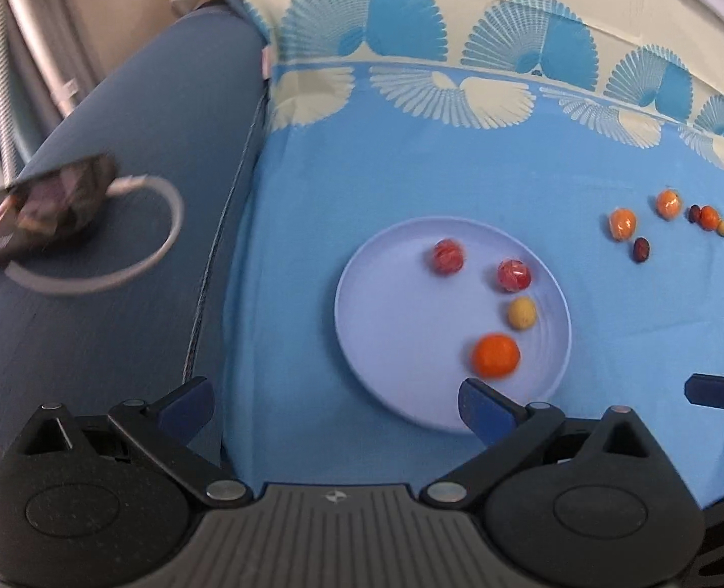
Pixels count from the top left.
the spot at (156, 141) vs the spot at (153, 380) nearer: The spot at (153, 380).
the spot at (309, 192) vs the spot at (204, 545) nearer: The spot at (204, 545).
the spot at (89, 314) vs the spot at (491, 97) nearer: The spot at (89, 314).
camera range to the spot at (350, 378): 0.282 m.
